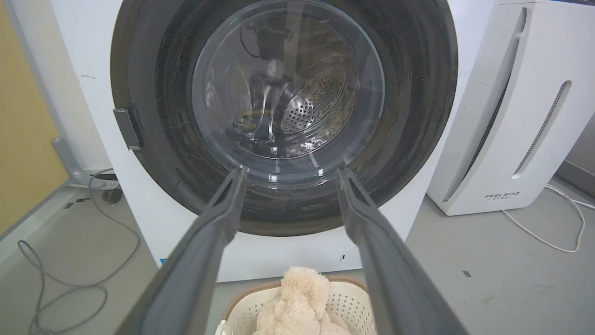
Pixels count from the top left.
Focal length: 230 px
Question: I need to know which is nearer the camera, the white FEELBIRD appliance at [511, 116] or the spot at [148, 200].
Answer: spot at [148, 200]

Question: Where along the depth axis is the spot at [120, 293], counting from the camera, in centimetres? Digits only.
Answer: 57.8

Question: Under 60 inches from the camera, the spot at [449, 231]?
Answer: yes

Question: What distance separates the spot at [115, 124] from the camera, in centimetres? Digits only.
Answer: 34.1

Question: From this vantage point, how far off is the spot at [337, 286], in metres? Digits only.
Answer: 0.466

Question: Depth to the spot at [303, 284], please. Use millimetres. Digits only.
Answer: 422

